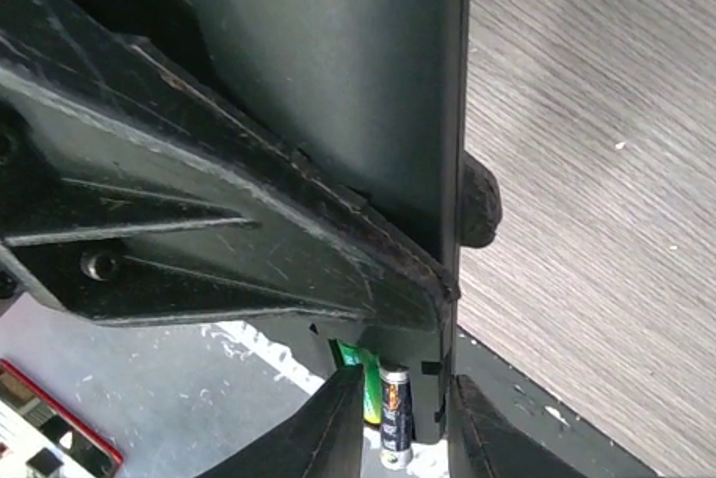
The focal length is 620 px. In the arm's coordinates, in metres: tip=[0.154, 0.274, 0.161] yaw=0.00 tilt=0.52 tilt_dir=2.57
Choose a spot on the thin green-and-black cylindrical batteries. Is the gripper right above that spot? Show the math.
Thin green-and-black cylindrical batteries: pixel (395, 419)
Going straight down, the gripper lands at: (402, 379)
Gap right in the image: about -0.004 m
Gap up in the image: about -0.017 m
Image right, in the arm's axes = (cos(yaw), sin(yaw)) = (cos(0.00), sin(0.00)) = (1.000, 0.000)
Image up, in the arm's axes = (-sin(yaw), cos(yaw)) = (0.000, 1.000)
Move = gap right * image right + gap up * image up = -0.004 * (1.000, 0.000) + (-0.017) * (0.000, 1.000) = (-0.004, -0.017) m
Target = tip + move = (0.154, 0.274) + (-0.004, -0.017) = (0.150, 0.257) m
Length of the move = sqrt((-0.004)^2 + (-0.017)^2) = 0.017 m
Lined up (within 0.02 m)? 0.017 < 0.02, so yes
